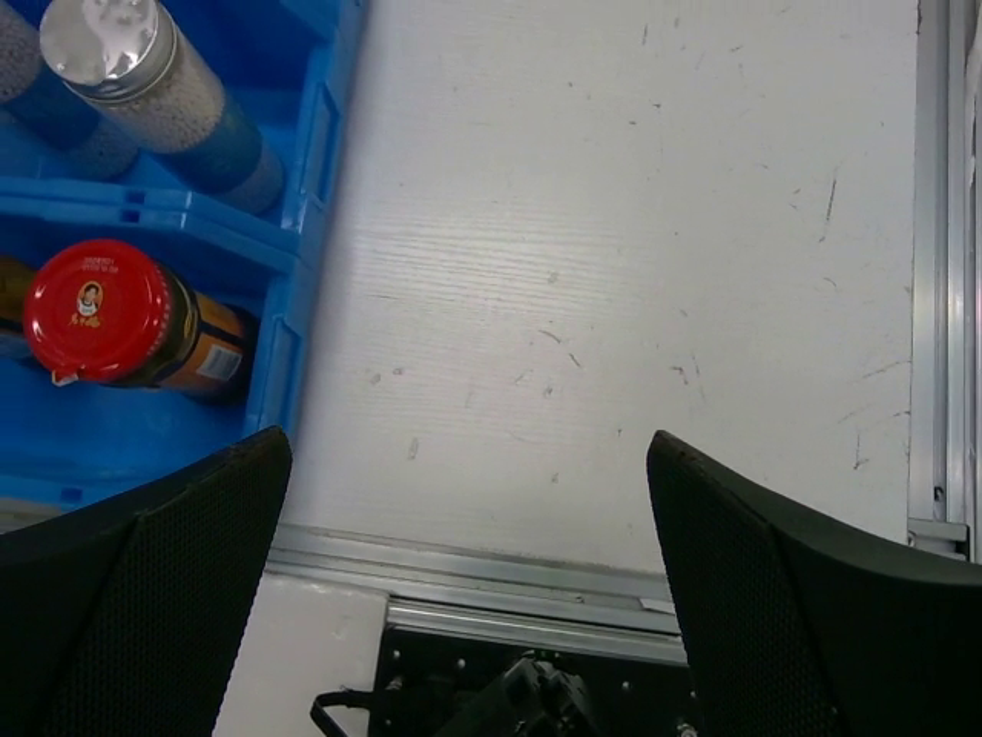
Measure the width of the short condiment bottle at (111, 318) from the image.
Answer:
0.060 metres
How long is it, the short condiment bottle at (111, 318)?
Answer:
0.115 metres
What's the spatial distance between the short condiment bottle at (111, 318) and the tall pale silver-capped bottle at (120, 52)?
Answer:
0.118 metres
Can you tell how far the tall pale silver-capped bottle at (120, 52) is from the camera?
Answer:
0.264 metres
